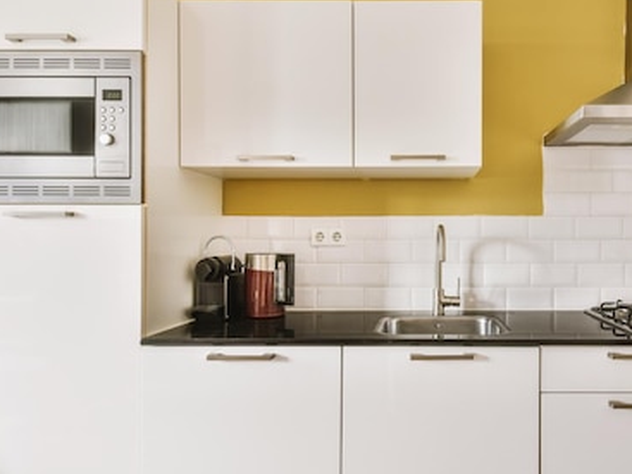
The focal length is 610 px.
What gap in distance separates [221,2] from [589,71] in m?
1.57

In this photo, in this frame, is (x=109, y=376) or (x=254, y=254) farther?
(x=254, y=254)

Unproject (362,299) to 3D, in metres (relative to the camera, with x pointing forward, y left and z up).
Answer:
(2.70, -0.21, -0.27)

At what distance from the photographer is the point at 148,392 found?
2084 mm

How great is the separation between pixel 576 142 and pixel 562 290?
25.3 inches

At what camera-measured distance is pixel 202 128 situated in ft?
7.93

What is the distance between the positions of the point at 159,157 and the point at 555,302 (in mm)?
1715

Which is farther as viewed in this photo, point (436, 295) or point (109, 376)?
point (436, 295)

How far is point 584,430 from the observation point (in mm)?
1888

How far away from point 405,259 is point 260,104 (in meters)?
0.89

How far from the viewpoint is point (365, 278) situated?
270cm

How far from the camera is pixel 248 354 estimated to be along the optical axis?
6.68 ft

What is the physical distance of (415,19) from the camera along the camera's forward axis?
2.32m

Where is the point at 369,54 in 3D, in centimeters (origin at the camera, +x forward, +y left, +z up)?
(235, -21, 69)

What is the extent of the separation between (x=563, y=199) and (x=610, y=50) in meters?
0.68

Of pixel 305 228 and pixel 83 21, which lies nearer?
pixel 83 21

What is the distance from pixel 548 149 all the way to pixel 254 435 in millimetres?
1701

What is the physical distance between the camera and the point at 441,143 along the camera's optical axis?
90.4 inches

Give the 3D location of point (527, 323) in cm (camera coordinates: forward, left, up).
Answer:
(228, -82, -33)

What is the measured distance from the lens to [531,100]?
8.62ft

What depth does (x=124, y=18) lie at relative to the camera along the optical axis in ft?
7.12
